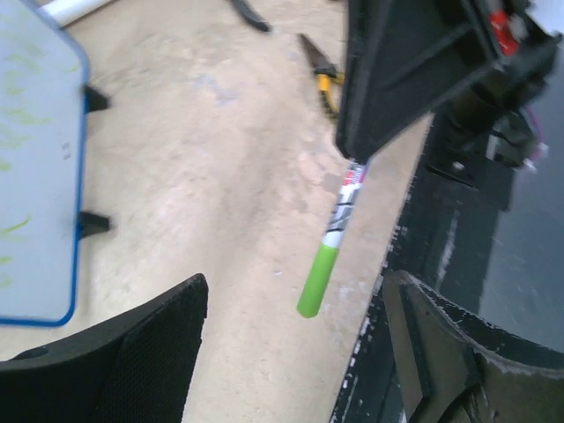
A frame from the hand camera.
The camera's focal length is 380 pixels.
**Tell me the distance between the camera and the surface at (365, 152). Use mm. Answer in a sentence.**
The surface at (365, 152) lies at roughly 182 millimetres from the camera.

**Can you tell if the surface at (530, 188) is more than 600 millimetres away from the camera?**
no

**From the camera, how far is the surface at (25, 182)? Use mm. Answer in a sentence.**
The surface at (25, 182) appears at a camera distance of 326 millimetres.

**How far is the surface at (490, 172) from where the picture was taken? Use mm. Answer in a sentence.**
From where the picture was taken, the surface at (490, 172) is about 444 millimetres away.

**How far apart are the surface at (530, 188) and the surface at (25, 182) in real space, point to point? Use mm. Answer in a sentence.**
The Euclidean distance from the surface at (530, 188) to the surface at (25, 182) measures 529 millimetres.

